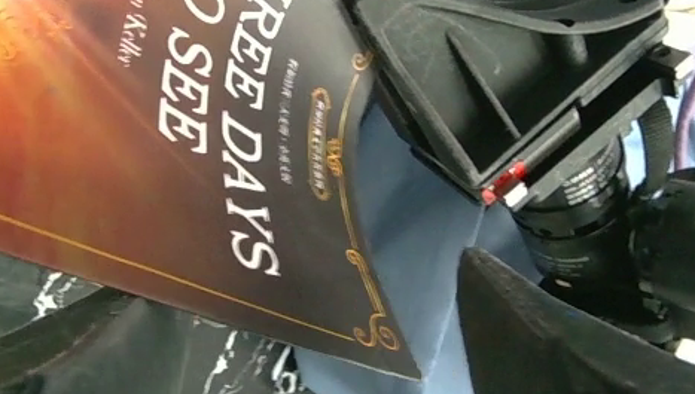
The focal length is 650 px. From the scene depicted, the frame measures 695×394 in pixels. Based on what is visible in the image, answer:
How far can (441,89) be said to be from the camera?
0.225 m

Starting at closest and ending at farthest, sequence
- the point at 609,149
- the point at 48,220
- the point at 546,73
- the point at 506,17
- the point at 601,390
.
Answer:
the point at 601,390, the point at 48,220, the point at 506,17, the point at 546,73, the point at 609,149

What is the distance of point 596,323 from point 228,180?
0.082 meters

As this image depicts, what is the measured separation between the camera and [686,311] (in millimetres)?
290

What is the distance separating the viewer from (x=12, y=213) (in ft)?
0.314

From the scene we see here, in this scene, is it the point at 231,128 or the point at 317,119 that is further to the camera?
the point at 317,119

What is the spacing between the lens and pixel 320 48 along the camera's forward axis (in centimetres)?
18.9

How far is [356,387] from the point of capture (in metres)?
0.379

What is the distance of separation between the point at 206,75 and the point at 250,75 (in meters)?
0.016

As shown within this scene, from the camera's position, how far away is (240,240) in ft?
0.452

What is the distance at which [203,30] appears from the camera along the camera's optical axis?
0.154 meters

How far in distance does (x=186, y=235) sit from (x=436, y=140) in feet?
0.411

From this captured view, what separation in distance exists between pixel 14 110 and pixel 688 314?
11.32 inches

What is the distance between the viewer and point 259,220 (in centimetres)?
14.5

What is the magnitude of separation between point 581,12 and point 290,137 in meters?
0.132

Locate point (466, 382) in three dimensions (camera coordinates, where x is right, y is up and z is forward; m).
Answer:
(0.076, -0.119, 0.419)

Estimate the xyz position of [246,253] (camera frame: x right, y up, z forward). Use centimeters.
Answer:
(-2.2, -1.2, 13.8)

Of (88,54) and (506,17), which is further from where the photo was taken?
(506,17)

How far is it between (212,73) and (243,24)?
2.2 centimetres

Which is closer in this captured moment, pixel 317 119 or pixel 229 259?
pixel 229 259

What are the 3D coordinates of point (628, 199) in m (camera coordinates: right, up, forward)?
(0.127, -0.001, 0.293)

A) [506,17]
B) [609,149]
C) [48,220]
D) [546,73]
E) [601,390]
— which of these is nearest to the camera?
[601,390]

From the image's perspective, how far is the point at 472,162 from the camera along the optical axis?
0.229m
